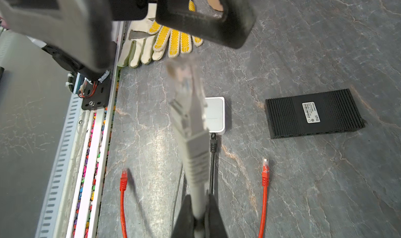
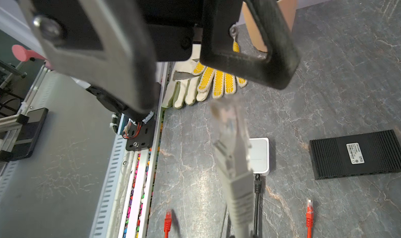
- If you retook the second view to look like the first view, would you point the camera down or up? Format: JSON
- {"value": "down"}
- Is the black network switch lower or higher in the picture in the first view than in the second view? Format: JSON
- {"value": "higher"}
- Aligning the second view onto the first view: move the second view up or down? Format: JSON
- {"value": "up"}
